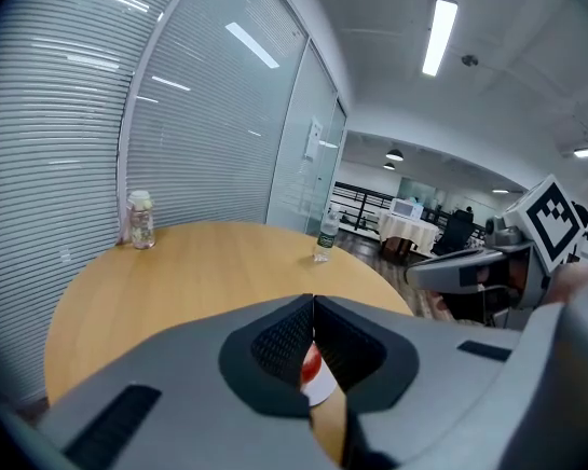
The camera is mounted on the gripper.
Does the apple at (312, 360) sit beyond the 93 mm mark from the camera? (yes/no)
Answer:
Yes.
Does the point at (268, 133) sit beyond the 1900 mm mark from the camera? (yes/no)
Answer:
No.
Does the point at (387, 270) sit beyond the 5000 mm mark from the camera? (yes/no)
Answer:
No.
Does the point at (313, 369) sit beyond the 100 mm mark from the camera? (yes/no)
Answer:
Yes.
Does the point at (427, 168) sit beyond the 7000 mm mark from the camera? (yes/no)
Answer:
No.
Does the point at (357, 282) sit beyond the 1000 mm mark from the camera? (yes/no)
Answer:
No.
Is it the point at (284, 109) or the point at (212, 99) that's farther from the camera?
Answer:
point at (284, 109)
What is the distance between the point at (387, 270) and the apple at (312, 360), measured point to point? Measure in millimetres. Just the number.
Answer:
2367
